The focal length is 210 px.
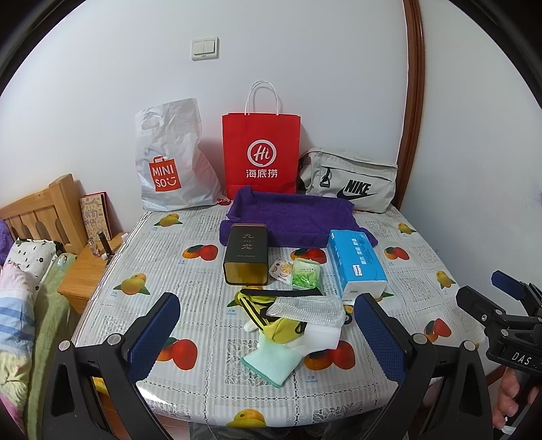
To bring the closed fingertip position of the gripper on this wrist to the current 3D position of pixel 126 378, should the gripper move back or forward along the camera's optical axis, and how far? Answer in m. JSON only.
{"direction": "back", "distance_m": 0.086}

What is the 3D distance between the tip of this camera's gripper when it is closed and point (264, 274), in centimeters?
24.6

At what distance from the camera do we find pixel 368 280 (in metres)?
0.335

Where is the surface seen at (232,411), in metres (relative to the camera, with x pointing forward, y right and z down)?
(0.202, -0.047, 0.235)

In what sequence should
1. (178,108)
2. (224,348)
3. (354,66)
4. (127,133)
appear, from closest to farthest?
(224,348) → (178,108) → (354,66) → (127,133)

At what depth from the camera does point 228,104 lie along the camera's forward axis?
1.924 feet

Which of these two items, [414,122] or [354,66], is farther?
[414,122]

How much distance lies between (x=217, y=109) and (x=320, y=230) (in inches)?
20.22

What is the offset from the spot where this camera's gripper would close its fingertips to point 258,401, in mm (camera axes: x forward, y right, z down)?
(86, -12, 191)

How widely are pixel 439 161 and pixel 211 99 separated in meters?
0.847

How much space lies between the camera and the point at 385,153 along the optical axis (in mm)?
732

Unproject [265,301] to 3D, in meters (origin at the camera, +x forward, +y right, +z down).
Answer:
(0.321, -0.004, 0.106)

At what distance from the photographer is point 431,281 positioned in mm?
397

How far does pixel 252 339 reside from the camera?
11.75 inches

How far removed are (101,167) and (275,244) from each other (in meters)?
0.783

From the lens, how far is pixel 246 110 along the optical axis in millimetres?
605

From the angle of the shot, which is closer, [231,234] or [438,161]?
[231,234]

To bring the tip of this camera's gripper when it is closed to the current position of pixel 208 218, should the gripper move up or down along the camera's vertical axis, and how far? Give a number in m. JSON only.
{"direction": "up", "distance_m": 0.083}

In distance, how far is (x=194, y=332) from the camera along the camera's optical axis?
0.983 ft

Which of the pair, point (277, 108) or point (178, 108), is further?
point (277, 108)

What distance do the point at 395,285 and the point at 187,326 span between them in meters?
0.429

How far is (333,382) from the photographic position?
0.781ft

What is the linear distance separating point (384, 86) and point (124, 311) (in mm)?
1061

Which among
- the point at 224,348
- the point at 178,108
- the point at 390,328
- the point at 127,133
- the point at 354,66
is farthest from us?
the point at 127,133

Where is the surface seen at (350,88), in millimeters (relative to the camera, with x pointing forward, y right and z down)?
(574, 300, -534)

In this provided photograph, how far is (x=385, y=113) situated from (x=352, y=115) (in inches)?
6.25

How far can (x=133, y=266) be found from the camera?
40.4cm
